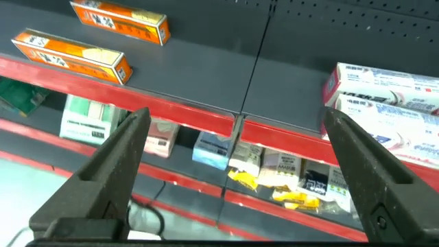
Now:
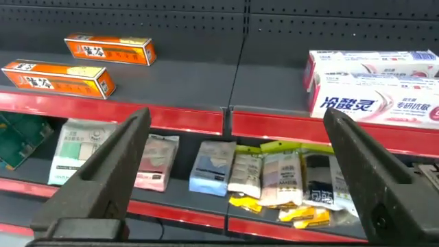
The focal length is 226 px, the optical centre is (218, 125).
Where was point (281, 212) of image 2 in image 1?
[275, 192]
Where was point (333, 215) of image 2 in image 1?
[322, 204]
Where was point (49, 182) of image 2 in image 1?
[60, 135]
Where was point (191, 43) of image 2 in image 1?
[210, 18]
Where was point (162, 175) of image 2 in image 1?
[167, 142]
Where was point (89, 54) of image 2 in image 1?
[98, 23]
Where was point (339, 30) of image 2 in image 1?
[379, 25]
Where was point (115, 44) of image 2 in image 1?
[127, 18]
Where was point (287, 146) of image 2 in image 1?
hidden
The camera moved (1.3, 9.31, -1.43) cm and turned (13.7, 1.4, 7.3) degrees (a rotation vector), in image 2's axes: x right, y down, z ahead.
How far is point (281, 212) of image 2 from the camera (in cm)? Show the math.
In image 1: (275, 192)
Lens distortion: small
Corrected for the turn = (275, 192) rotated by (-13.7, -1.4, -7.3) degrees = (287, 247)
Shift in y = 247 - 212 = 35 px
Pixels from centre = 247 - 125 = 122 px
Depth = (focal length × move down - pixels from centre × move ahead) / shift = (226 × 9.31 - 122 × (-1.43)) / 35 = (2104.06 - (-174.46)) / 35 = 2278.52 / 35 = 65.1 cm
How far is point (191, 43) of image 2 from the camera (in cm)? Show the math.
In image 1: (210, 18)
Lens distortion: small
Corrected for the turn = (210, 18) rotated by (-13.7, -1.4, -7.3) degrees = (196, 80)
Shift in y = 80 - 43 = 37 px
Pixels from centre = 80 - 125 = -45 px
Depth = (focal length × move down - pixels from centre × move ahead) / shift = (226 × 9.31 - (-45) × (-1.43)) / 37 = (2104.06 - 64.35) / 37 = 2039.71 / 37 = 55.1 cm
